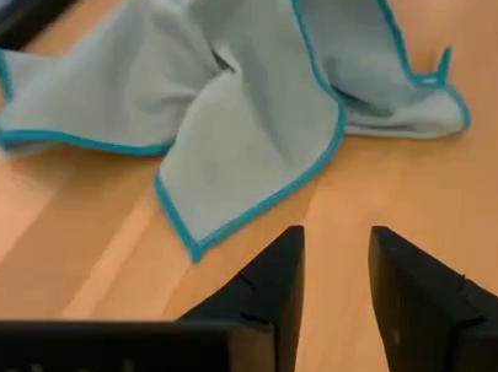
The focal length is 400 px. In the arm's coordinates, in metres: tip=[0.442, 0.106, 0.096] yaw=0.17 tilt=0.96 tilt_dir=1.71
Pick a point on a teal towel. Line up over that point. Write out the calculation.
Teal towel: pixel (226, 76)
Where the gripper would land: (315, 337)
Gap right in the image ≈ -0.055 m
Gap up in the image ≈ 0.145 m
Image right, in the arm's axes = (cos(yaw), sin(yaw)) = (cos(0.17), sin(0.17)) = (0.986, 0.169)
Image up, in the arm's axes = (-sin(yaw), cos(yaw)) = (-0.169, 0.986)
Move = gap right · image right + gap up · image up = -0.055 · (0.986, 0.169) + 0.145 · (-0.169, 0.986) = (-0.079, 0.134) m
New position = tip + move = (0.442, 0.106) + (-0.079, 0.134) = (0.363, 0.240) m
Distance to move = √((-0.079)² + 0.134²) = 0.156 m
Lined up to begin with (within 0.02 m)? 0.156 ≥ 0.02, so no
